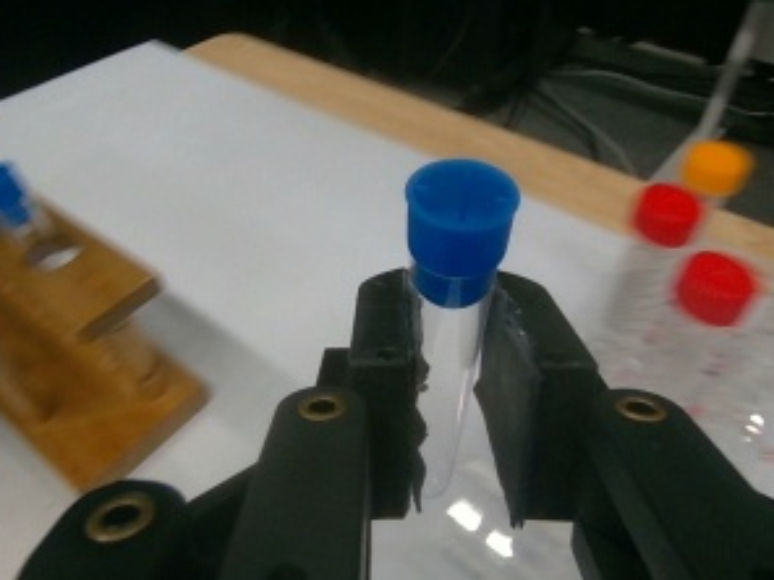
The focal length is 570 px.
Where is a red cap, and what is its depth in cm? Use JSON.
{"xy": [668, 210], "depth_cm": 17.4}
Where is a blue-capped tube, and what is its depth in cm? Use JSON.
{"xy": [464, 194], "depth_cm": 7.0}
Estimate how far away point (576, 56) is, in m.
1.953
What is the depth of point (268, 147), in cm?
43.6
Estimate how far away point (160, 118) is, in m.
0.469
